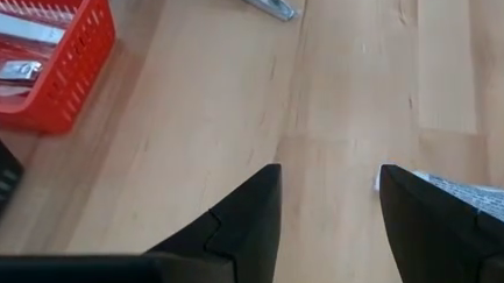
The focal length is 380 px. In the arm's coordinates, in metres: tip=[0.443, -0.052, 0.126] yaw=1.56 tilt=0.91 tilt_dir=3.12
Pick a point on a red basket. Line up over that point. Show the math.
Red basket: pixel (64, 46)
Spot straight below the gripper: (312, 269)
Error right in the image ≈ -0.148 m
Error up in the image ≈ 0.112 m
Image right, in the arm's axes = (cos(yaw), sin(yaw)) = (cos(1.56), sin(1.56)) = (0.011, 1.000)
Image up, in the arm's axes = (-sin(yaw), cos(yaw)) = (-1.000, 0.011)
Move = error right · image right + error up · image up = -0.148 · (0.011, 1.000) + 0.112 · (-1.000, 0.011) = (-0.114, -0.147) m
New position = tip + move = (0.443, -0.052) + (-0.114, -0.147) = (0.329, -0.199) m
Length of the move = √((-0.114)² + (-0.147)²) = 0.186 m
Lined up to begin with (within 0.02 m)? 0.186 ≥ 0.02, so no
